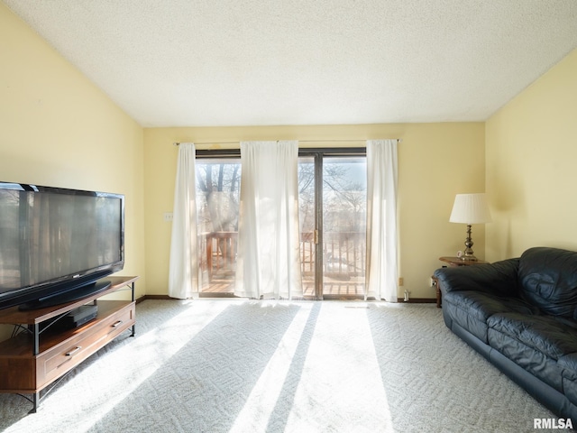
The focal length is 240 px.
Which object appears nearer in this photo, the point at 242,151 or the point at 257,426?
the point at 257,426

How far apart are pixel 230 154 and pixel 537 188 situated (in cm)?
360

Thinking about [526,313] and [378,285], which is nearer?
[526,313]

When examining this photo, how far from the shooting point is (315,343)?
2258mm

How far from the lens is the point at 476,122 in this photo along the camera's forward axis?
3.25m

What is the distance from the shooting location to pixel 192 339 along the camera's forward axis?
2.33 metres

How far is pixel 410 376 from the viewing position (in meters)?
1.79

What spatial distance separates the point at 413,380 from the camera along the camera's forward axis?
1.75 meters

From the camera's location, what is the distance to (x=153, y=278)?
3.44 m

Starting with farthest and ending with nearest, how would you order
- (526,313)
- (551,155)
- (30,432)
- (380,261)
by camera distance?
(380,261)
(551,155)
(526,313)
(30,432)

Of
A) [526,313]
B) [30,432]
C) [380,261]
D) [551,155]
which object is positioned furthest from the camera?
[380,261]

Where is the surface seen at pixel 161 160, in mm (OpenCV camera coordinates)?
(-1829, -814, 3438)

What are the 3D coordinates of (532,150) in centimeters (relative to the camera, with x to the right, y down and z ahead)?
(258, -70, 252)

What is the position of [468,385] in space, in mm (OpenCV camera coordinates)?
(1276, 1200, 1689)

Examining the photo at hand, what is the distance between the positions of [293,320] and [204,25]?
286 cm

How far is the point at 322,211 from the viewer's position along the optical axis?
3.38 metres

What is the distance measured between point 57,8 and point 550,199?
4402 mm

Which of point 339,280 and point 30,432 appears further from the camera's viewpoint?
point 339,280

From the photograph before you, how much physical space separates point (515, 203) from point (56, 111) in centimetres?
479

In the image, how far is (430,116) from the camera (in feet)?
10.2

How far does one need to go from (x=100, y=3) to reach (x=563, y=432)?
383 cm

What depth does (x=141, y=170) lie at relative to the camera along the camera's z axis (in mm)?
3396

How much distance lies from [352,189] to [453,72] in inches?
64.4
